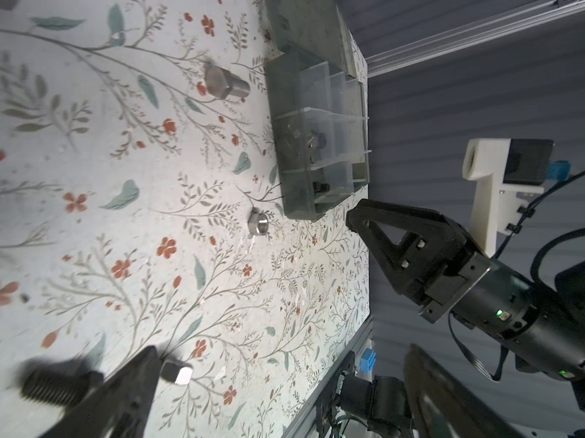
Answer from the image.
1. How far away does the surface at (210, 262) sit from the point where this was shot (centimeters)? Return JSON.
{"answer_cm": 23.7}
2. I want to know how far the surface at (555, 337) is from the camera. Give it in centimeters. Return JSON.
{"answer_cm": 19.9}
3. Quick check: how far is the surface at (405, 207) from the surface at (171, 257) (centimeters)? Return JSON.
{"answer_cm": 21.1}
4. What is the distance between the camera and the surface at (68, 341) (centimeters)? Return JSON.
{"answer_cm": 14.2}
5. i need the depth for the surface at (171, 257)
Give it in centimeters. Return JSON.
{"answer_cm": 20.0}
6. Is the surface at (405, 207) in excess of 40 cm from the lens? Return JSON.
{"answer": false}
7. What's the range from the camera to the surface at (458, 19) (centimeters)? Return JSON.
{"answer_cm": 62.6}
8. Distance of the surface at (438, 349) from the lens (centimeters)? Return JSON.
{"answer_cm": 70.7}
